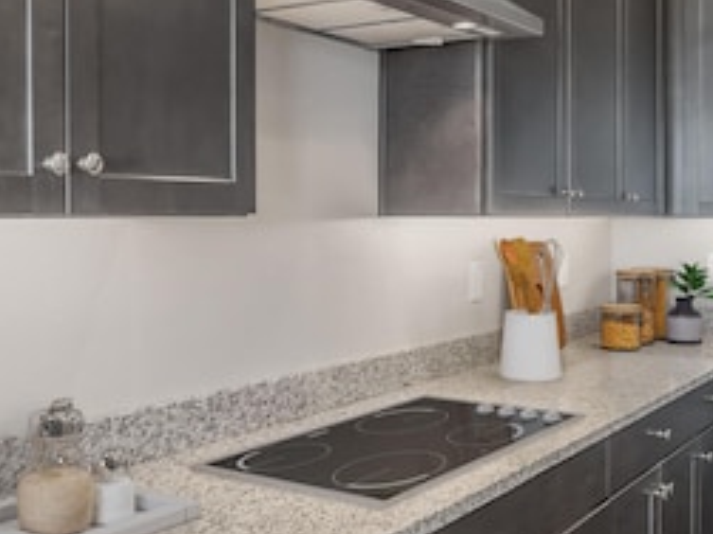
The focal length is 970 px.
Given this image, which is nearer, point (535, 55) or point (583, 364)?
point (535, 55)

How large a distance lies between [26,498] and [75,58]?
0.63 meters

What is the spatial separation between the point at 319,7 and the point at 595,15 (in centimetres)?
130

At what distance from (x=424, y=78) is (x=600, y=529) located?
1156 mm

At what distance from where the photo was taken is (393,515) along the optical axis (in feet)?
5.13

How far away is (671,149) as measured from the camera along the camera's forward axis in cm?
366

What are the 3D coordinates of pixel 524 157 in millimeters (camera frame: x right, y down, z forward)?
(439, -291, 2550)

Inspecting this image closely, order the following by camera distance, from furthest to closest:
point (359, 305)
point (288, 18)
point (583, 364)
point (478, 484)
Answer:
point (583, 364) > point (359, 305) > point (288, 18) > point (478, 484)

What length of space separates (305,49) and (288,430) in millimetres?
880

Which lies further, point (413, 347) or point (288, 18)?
point (413, 347)

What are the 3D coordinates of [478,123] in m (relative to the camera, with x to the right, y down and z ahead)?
(0.30, -0.36, 2.38)

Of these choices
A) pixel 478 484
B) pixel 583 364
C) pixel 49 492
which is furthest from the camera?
pixel 583 364

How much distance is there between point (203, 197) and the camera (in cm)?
149

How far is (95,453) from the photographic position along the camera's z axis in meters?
1.80

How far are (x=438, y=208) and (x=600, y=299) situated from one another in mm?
1817

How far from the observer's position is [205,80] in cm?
148

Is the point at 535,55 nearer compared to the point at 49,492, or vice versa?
the point at 49,492

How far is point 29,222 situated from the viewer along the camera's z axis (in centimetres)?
165

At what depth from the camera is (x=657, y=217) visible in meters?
3.76

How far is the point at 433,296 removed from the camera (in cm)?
280

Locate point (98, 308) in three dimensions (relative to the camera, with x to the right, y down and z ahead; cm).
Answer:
(-48, 7, 179)

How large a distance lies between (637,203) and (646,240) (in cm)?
76

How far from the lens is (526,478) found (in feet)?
6.16
